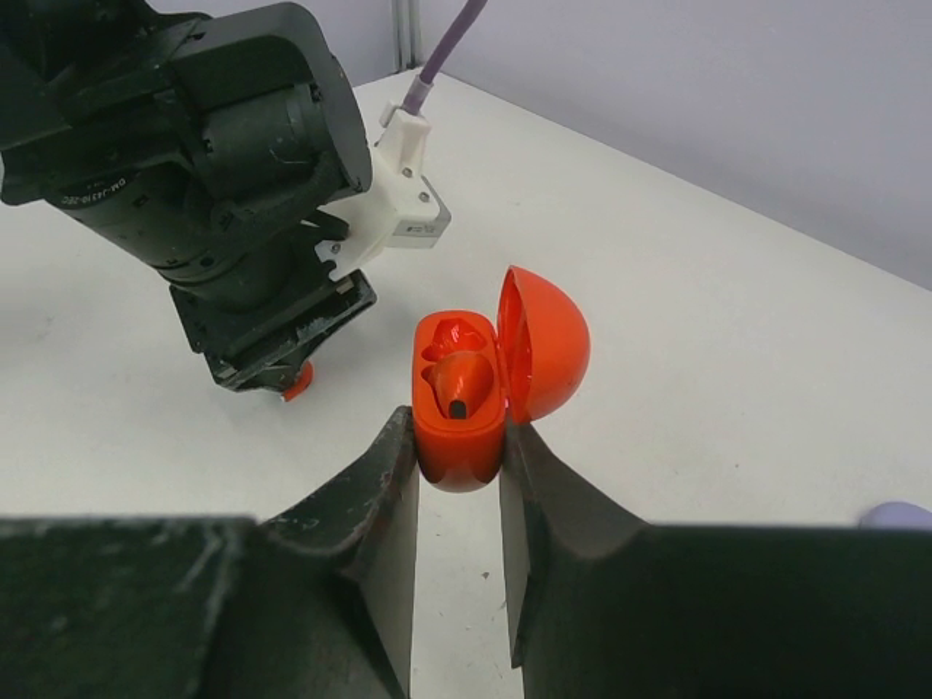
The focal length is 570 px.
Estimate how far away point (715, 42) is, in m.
0.552
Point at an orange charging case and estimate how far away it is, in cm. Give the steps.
Pixel: (476, 372)
Edges: (417, 442), (560, 290)
Apparent size = sqrt((560 - 417)^2 + (442 - 290)^2) = 209 px
Real size ≈ 4.6 cm
Distance from the camera = focal length * real size / apparent size = 570 * 4.6 / 209 = 12.5 cm
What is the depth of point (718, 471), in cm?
36.0
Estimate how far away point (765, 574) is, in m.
0.032
